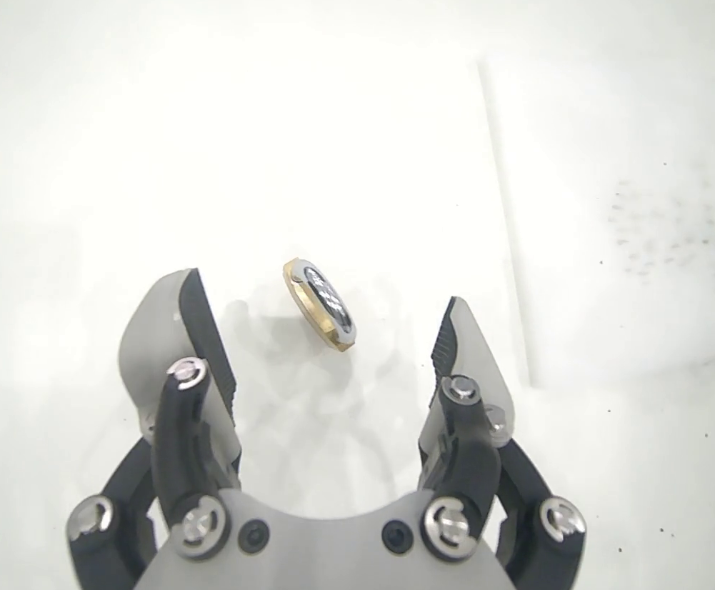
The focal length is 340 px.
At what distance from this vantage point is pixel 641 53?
23.3 cm

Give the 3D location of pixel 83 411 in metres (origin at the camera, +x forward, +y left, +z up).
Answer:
(0.149, 0.131, -0.055)

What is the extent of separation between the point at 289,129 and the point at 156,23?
0.304ft

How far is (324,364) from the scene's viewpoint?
17.4 cm

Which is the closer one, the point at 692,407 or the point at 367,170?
the point at 367,170

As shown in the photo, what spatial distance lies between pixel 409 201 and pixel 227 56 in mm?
126

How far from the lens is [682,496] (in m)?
0.21

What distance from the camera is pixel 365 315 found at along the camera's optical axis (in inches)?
7.11

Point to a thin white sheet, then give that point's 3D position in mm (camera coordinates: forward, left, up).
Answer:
(603, 136), at (218, -155, 99)

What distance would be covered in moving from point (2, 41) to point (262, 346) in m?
0.21

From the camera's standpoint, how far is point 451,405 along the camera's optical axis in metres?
0.09

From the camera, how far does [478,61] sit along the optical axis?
0.21 metres

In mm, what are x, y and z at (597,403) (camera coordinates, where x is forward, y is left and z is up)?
(205, -142, -64)

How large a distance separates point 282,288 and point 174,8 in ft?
0.54

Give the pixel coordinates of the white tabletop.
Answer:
(101, 102)

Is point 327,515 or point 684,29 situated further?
point 684,29

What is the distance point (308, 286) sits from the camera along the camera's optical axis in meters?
0.14

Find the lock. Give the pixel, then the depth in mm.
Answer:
(320, 313), 144 mm

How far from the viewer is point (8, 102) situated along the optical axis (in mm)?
151

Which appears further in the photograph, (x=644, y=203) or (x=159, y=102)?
(x=644, y=203)
